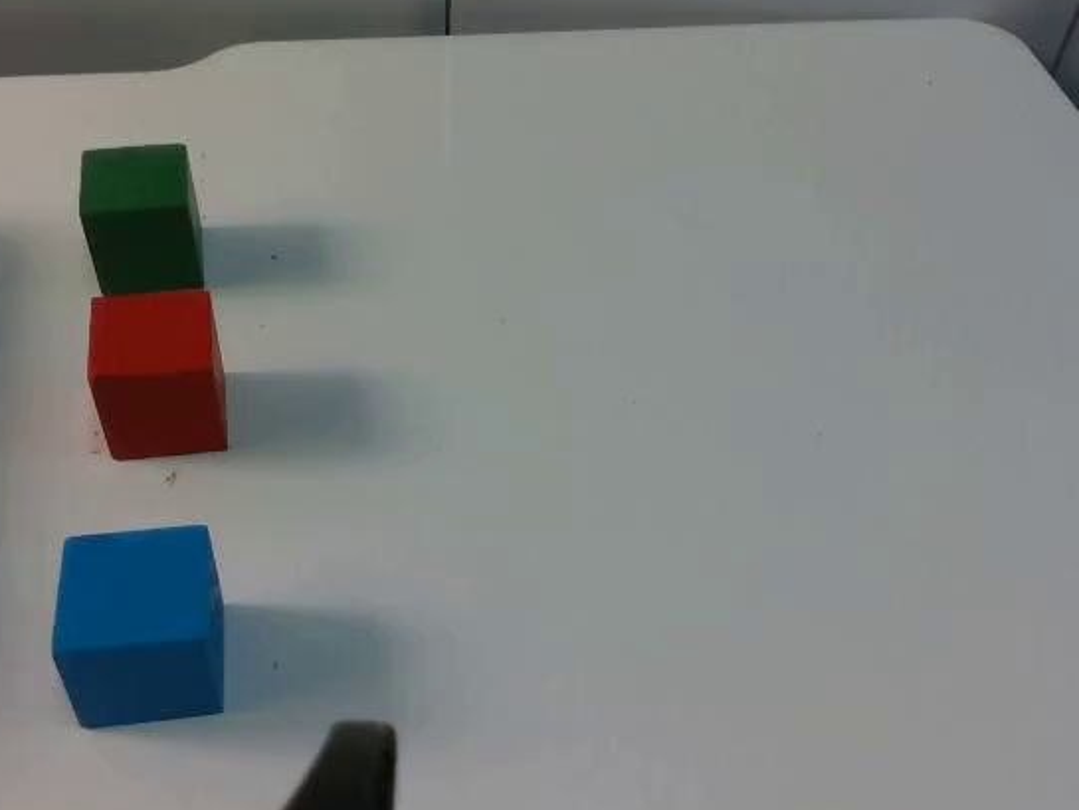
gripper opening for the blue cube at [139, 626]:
5.4 centimeters
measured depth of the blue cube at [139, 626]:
40.1 centimeters
